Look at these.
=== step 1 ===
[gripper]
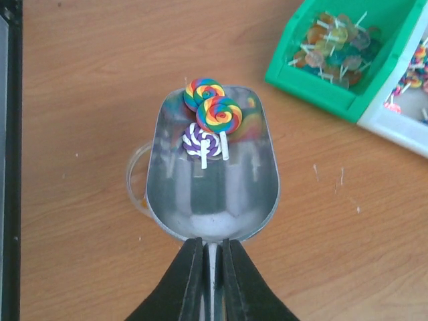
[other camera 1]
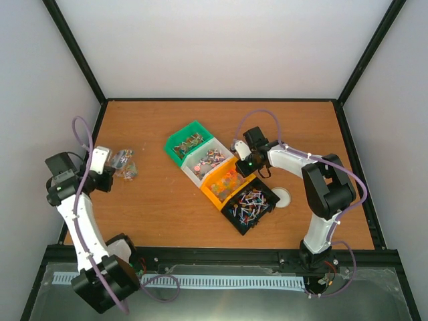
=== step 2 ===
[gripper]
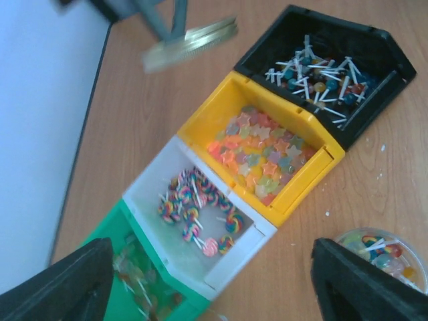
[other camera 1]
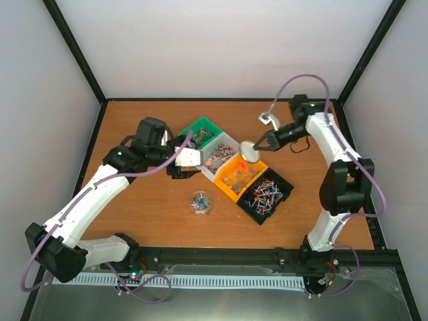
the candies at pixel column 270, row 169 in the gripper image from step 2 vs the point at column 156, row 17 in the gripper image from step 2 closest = the point at column 156, row 17 in the gripper image from step 2
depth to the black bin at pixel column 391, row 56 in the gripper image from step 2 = 29.2 cm
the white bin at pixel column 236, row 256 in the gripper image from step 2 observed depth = 31.1 cm
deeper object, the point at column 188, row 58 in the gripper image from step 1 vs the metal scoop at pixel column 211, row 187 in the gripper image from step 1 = the point at column 188, row 58 in the gripper image from step 1
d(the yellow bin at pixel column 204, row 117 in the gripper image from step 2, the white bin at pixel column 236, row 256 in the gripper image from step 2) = 19.2 cm
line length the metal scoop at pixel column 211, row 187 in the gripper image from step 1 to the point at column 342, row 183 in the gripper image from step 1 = 22.5 cm
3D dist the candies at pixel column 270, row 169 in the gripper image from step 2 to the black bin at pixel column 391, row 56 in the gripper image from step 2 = 19.1 cm
